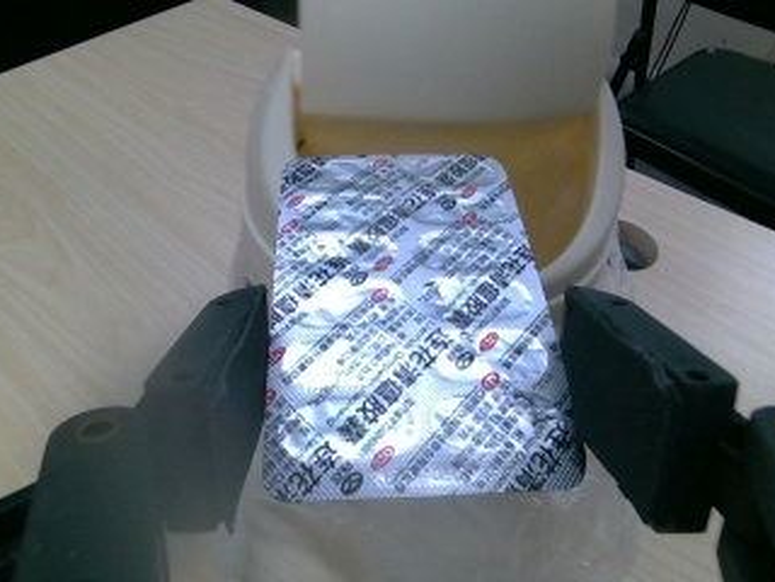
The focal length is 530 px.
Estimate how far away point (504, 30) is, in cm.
13.5
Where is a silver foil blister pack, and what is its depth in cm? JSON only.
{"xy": [417, 394], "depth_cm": 8.3}
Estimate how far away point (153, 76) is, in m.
0.50
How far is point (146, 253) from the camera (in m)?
0.35
